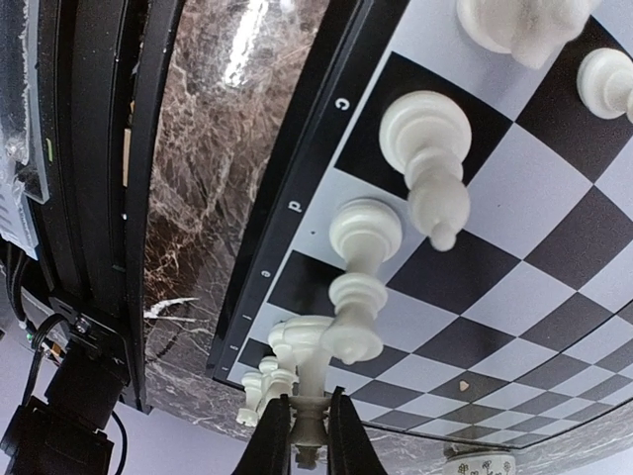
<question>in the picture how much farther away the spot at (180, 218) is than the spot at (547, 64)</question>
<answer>By about 7.5 centimeters.</answer>
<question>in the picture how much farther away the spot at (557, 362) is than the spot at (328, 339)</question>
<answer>By about 6.0 centimeters.</answer>
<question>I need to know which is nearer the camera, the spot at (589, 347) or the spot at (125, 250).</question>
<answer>The spot at (589, 347), I think.</answer>
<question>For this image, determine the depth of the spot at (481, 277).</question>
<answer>9.5 centimeters from the camera.</answer>
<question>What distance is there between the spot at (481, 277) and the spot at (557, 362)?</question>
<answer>Best guess: 8.2 centimeters.</answer>
